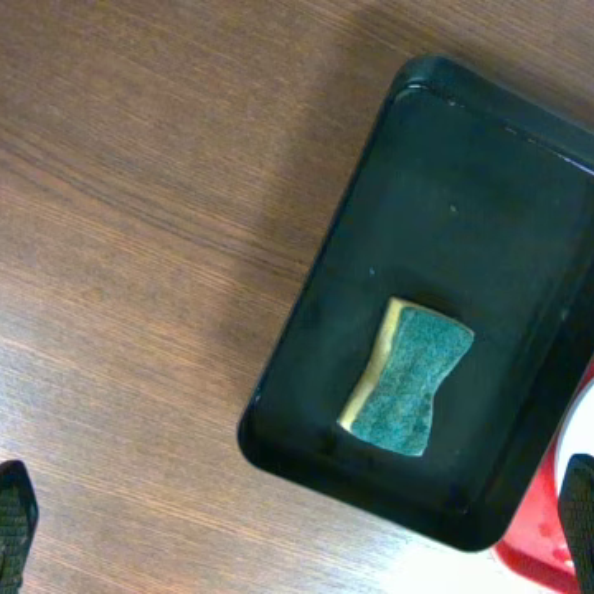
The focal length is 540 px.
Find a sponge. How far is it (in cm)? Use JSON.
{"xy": [423, 344], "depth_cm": 33.7}
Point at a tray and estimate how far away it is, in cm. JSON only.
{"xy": [500, 212], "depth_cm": 36.1}
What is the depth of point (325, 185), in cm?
35.5
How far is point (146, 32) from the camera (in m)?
0.340
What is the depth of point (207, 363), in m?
0.360
